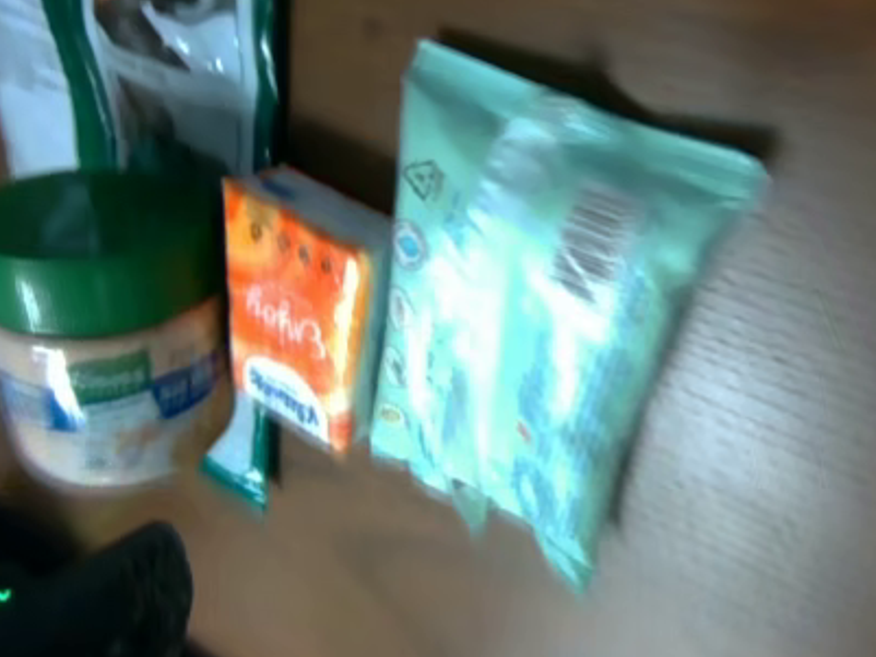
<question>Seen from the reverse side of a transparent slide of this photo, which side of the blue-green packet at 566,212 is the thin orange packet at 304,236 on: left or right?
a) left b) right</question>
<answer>b</answer>
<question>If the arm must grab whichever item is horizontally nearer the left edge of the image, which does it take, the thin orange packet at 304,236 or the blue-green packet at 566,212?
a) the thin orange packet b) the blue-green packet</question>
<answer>a</answer>
